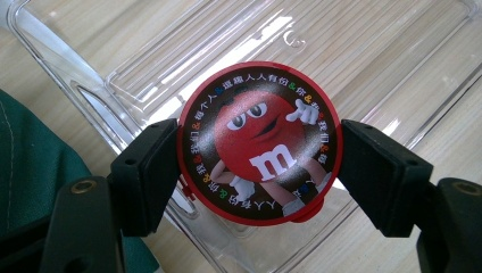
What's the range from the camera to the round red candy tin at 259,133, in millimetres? Approx. 89 millimetres
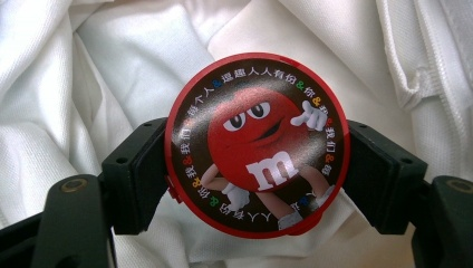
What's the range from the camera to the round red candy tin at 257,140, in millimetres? Approx. 80 millimetres
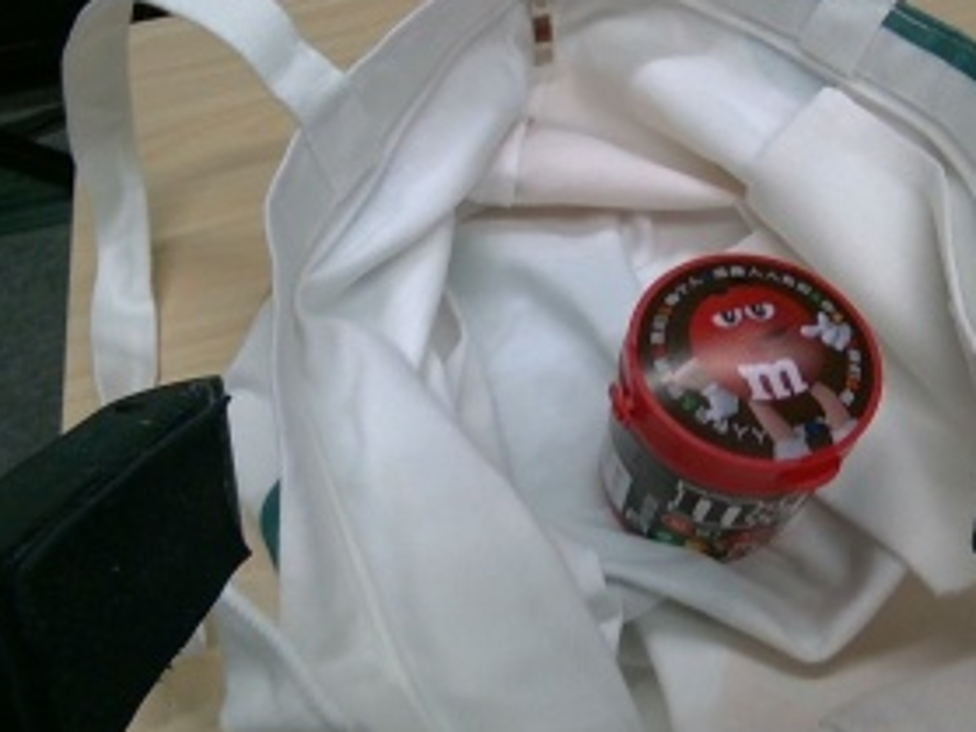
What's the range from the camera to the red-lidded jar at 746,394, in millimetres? Approx. 182 millimetres
